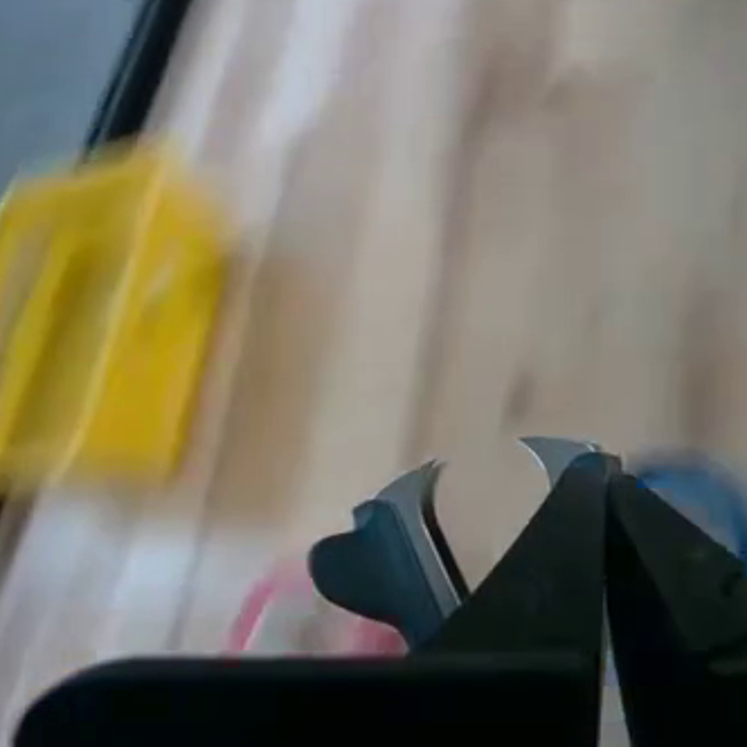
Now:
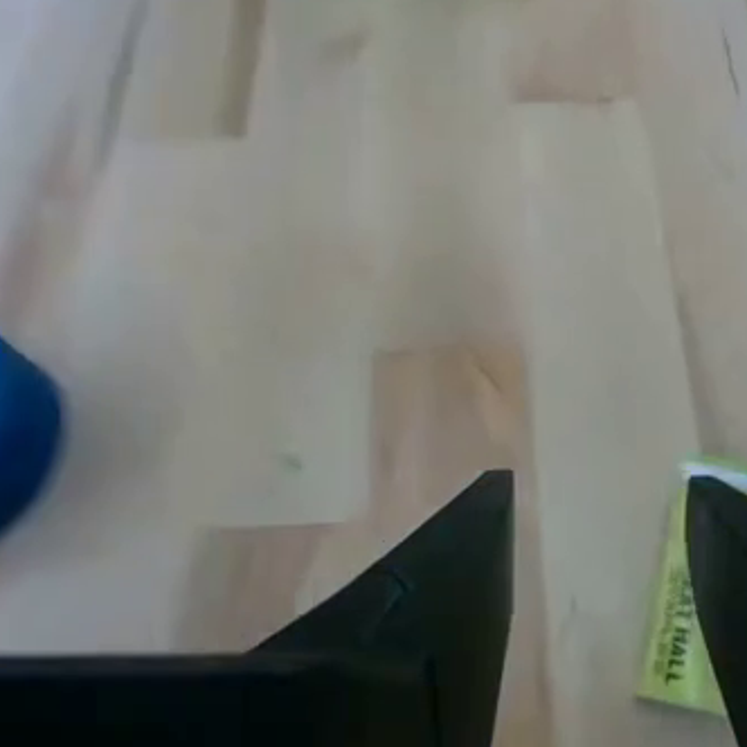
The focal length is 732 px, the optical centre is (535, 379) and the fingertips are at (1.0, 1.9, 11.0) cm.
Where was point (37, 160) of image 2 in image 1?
[683, 285]
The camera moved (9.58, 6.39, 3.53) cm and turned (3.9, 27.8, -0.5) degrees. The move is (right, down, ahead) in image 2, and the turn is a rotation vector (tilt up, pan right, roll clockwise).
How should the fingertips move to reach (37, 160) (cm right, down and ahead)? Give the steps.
Match in image 1: (683, 285)
Lens distortion: small
With the camera's turn undone = (683, 285) rotated by (-3.9, -27.8, 0.5) degrees = (321, 335)
Disparity in x = 321 - 37 = 284 px
Pixels from centre = 321 - 535 = -214 px
Depth = (focal length × move right - pixels from centre × move ahead) / disparity = (732 × 9.58 - (-214) × 3.53) / 284 = (7012.56 - (-755.42)) / 284 = 7767.98 / 284 = 27.4 cm
Right of the camera ≈ -19.0 cm
Down from the camera ≈ -8.3 cm
From the fingertips = (right, down, depth) - fingertips = (-19.0, -8.3, 27.4) - (1.0, 1.9, 11.0) = (-20.0, -10.2, 16.4) cm
If I closed now, would that point be between the fingertips? no
